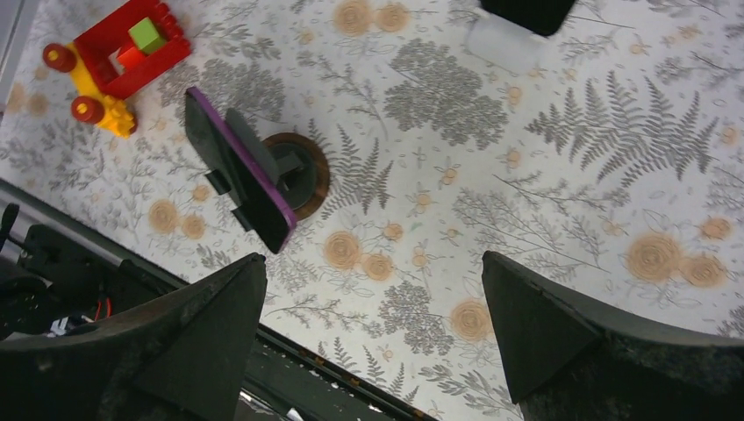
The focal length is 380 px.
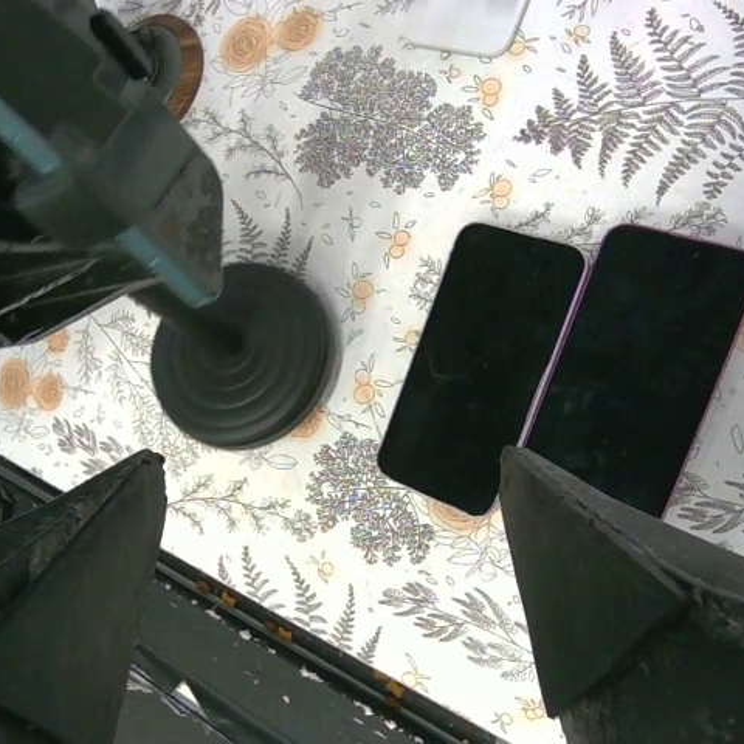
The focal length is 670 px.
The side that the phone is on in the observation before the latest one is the left.
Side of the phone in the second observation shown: right.
